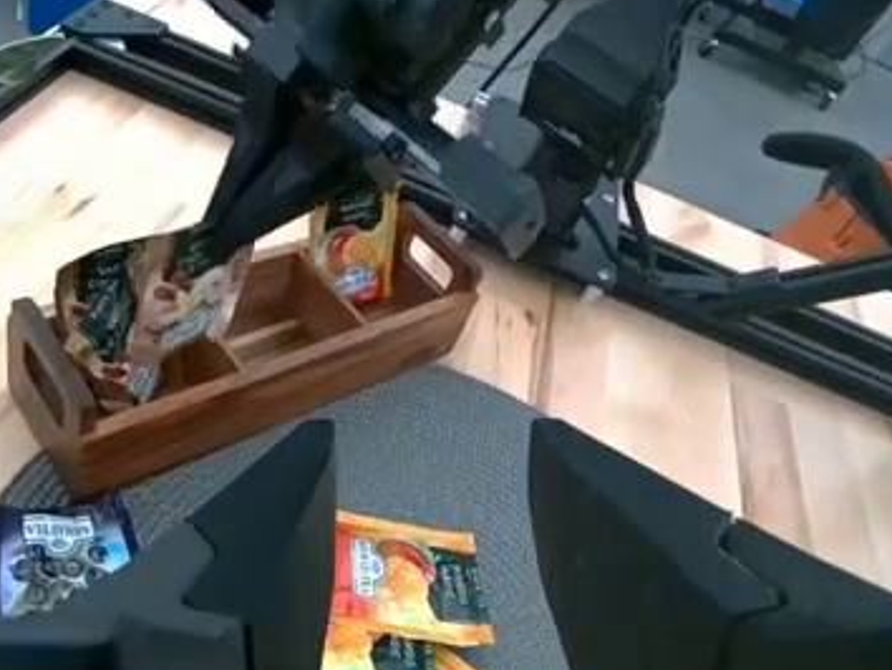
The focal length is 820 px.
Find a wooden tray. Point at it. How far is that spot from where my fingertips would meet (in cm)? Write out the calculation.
Where the fingertips would meet: at (437, 462), depth ≈ 11.0 cm
Wooden tray: at (296, 366), depth ≈ 39.9 cm
Ahead = object depth - fingertip depth = 39.9 - 11.0 = 28.9 cm
Right of the fingertips ≈ -4.2 cm
Down from the fingertips ≈ 0.4 cm
Total distance = sqrt(ahead^2 + right^2 + down^2) = sqrt(28.9^2 + (-4.2)^2 + 0.4^2) = 29.2 cm
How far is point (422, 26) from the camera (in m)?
0.260
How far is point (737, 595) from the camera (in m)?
0.062
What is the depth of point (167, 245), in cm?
34.5
